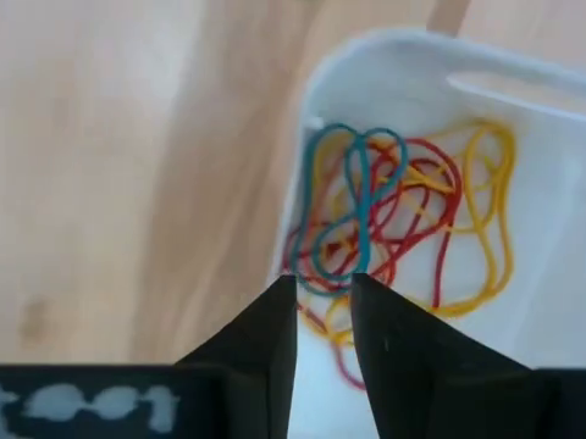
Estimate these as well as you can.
need to line up on the white bin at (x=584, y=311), how much each way
Tell me briefly. -> Go 13.3 centimeters right and 5.1 centimeters down.
remaining TCP advance to the white bin? Tell me briefly. -> About 7.0 centimeters, forward only.
